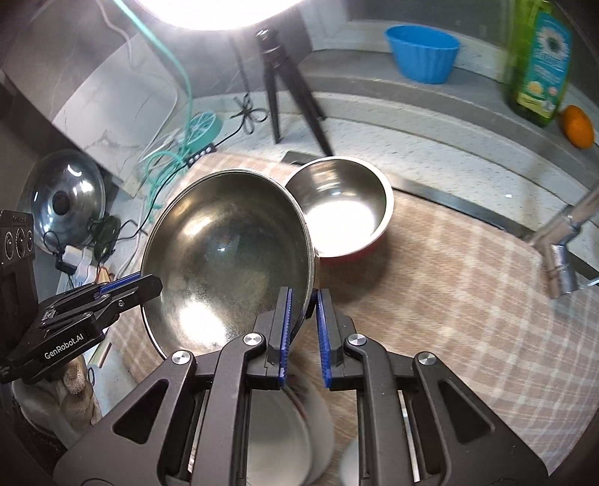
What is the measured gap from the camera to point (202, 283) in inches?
6.67

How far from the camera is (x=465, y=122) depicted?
237mm

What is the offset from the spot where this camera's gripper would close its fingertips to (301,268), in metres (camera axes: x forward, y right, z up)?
(0.008, -0.001, 0.018)

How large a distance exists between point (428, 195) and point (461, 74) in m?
0.23

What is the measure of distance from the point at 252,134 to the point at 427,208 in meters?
0.34

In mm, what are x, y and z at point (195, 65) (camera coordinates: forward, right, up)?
(376, -239, 389)

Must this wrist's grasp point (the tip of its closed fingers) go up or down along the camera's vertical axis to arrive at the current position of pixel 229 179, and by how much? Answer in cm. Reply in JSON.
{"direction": "up", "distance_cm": 7.7}

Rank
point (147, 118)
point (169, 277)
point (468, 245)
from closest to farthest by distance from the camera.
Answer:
point (169, 277) < point (468, 245) < point (147, 118)

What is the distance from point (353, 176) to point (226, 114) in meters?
0.42

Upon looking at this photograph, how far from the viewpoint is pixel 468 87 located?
21.7 cm

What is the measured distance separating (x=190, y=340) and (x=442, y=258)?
242mm

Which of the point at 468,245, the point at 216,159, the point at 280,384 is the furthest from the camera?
the point at 216,159

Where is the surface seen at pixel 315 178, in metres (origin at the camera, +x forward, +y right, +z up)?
(0.237, 0.015, 0.061)

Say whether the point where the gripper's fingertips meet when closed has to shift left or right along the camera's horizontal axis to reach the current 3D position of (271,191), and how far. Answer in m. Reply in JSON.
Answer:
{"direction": "left", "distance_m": 0.020}

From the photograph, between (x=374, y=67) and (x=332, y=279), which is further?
(x=374, y=67)

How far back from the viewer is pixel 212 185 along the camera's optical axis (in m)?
0.16

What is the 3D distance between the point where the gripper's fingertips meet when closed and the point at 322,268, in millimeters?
110

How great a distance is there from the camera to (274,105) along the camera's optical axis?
30.0 centimetres

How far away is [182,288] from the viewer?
0.17 meters

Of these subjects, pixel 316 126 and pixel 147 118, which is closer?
pixel 316 126

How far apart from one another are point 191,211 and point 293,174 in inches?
4.22

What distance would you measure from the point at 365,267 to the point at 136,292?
20.6cm

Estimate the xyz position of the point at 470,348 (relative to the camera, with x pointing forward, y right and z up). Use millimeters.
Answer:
(159, 166, -110)

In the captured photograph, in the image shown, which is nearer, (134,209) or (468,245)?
(468,245)

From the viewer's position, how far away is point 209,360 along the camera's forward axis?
0.07m

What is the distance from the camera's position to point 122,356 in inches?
10.91

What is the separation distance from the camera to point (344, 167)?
8.90 inches
